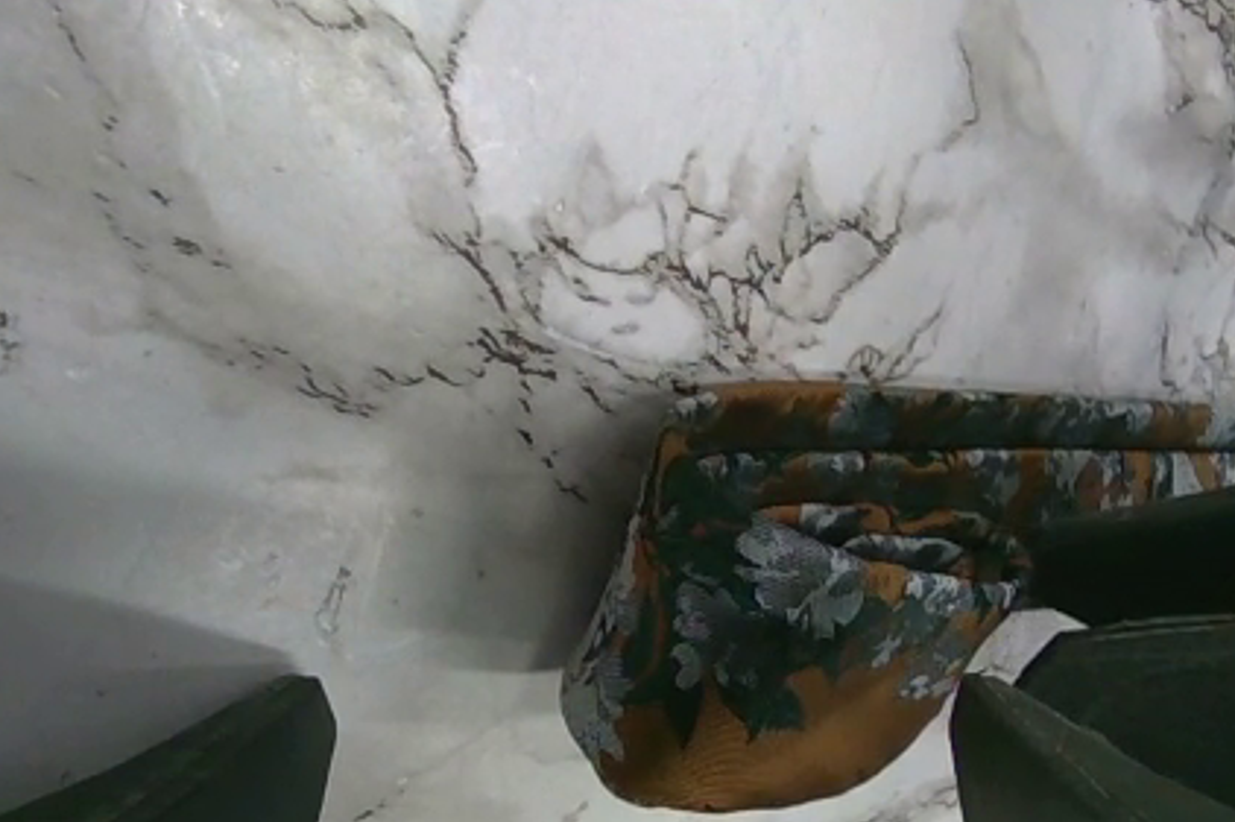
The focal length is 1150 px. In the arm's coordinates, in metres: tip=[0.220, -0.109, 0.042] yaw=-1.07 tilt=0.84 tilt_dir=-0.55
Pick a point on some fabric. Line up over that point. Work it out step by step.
Fabric: at (820, 563)
Spot straight below the gripper: (639, 700)
Error right in the picture ≈ 0.022 m
Error up in the picture ≈ 0.015 m
Picture right, in the arm's axes = (cos(yaw), sin(yaw)) = (cos(-1.07), sin(-1.07)) = (0.480, -0.877)
Picture up, in the arm's axes = (-sin(yaw), cos(yaw)) = (0.877, 0.480)
Move = error right * picture right + error up * picture up = 0.022 * (0.480, -0.877) + 0.015 * (0.877, 0.480) = (0.024, -0.012) m
Goal = tip + move = (0.220, -0.109) + (0.024, -0.012) = (0.244, -0.121) m
Distance to move = sqrt(0.024^2 + (-0.012)^2) = 0.027 m
Lined up before moving (within 0.02 m)? 0.027 >= 0.02, so no
